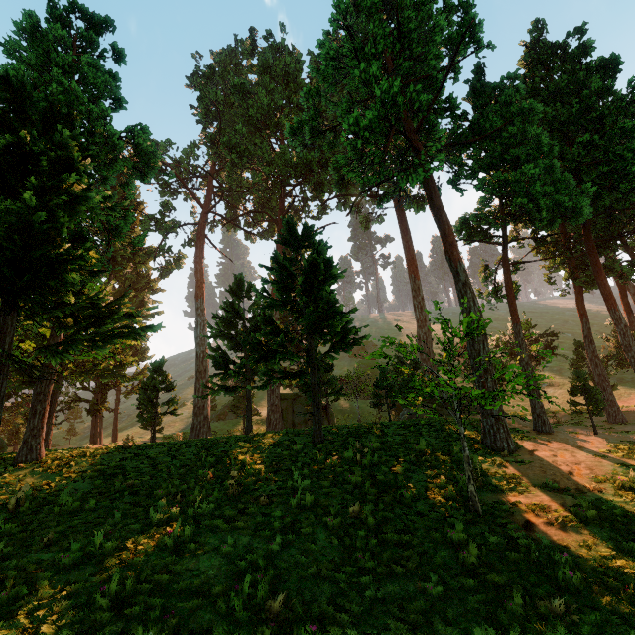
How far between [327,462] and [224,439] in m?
6.62

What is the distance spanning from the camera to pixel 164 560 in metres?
6.52

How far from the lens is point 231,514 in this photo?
8086mm

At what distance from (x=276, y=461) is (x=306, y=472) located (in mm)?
2297

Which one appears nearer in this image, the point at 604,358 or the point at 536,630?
the point at 536,630

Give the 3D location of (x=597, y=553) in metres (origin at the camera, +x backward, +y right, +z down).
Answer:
(-6.45, 5.69, 4.78)

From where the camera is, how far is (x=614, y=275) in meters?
25.6

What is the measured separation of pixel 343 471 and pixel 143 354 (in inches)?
1673

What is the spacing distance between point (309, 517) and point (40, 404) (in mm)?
12914

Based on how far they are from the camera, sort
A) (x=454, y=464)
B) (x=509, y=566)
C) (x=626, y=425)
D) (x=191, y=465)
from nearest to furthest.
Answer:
(x=509, y=566) → (x=454, y=464) → (x=191, y=465) → (x=626, y=425)

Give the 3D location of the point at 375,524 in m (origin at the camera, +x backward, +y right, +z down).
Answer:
(-7.86, 1.44, 5.12)

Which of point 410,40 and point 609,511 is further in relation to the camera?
point 410,40

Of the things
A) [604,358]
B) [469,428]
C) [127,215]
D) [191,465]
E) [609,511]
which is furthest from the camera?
[604,358]

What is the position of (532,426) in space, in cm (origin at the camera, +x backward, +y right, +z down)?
(-1886, 1276, 645)

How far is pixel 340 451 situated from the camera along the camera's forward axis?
1267 centimetres

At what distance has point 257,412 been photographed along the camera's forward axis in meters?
34.3

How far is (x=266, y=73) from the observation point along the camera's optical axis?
3572 cm

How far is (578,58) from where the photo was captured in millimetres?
22906

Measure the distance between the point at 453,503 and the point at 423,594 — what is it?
3.94 metres

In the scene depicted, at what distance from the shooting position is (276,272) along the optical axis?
15.7m

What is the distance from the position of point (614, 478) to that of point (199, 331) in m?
29.8

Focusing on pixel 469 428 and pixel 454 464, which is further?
pixel 469 428

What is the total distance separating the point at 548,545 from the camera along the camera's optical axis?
248 inches
